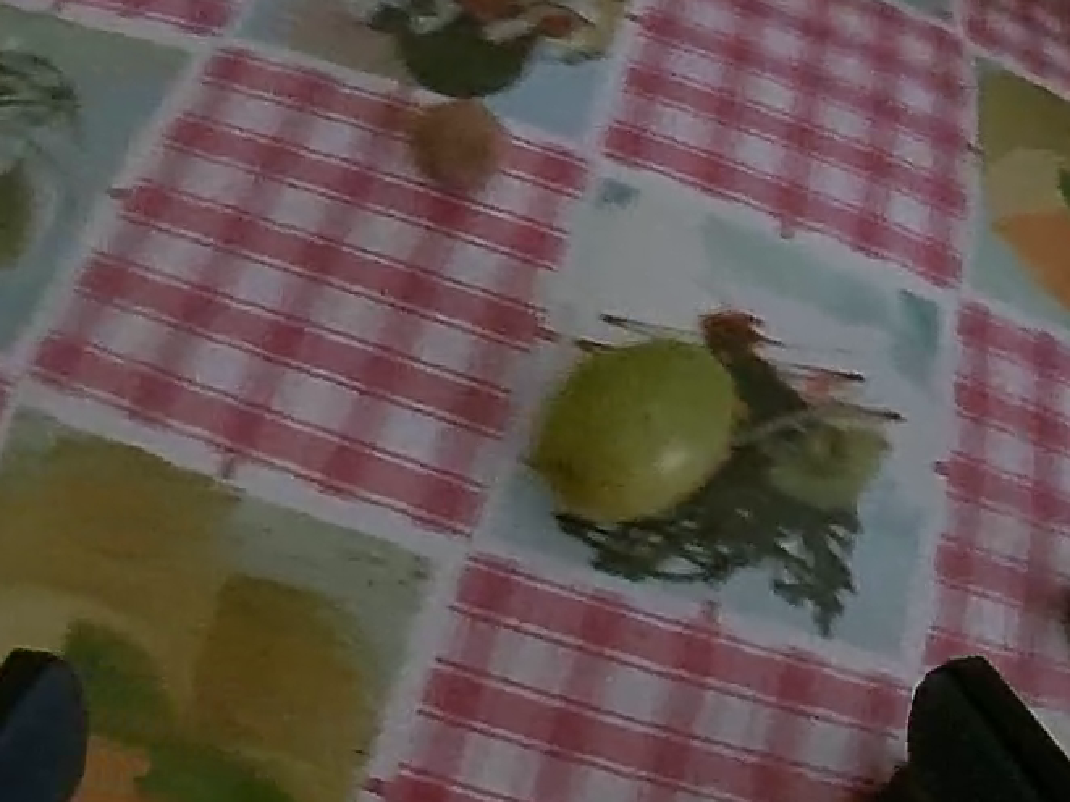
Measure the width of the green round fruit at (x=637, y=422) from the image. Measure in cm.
Somewhere near 4.9 cm.

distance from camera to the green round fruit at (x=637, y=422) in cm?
22.0 cm, roughly.

